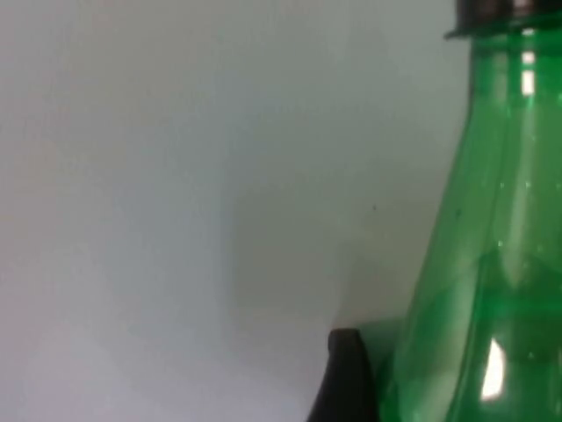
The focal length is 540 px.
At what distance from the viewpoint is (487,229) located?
0.11m

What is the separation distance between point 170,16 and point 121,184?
35mm

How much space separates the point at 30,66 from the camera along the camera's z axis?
0.11 meters

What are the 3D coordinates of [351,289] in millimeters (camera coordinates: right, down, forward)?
(15, 16, 121)

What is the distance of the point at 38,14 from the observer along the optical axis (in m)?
0.10

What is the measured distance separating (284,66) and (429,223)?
0.04m

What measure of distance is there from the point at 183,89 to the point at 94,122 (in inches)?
0.77

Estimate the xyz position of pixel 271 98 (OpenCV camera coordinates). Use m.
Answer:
(-0.003, -0.025, 0.110)

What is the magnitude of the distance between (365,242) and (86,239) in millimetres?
60

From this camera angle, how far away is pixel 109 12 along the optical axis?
0.10 metres

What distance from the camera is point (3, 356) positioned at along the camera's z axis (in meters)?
0.12

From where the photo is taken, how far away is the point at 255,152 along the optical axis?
113 millimetres

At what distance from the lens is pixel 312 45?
0.11 meters

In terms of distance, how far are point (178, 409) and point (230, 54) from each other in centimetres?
8.1

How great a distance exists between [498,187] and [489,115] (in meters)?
0.01

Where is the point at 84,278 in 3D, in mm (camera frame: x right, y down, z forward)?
(-44, 13, 119)

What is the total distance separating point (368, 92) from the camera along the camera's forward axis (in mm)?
110

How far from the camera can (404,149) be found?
0.11 m
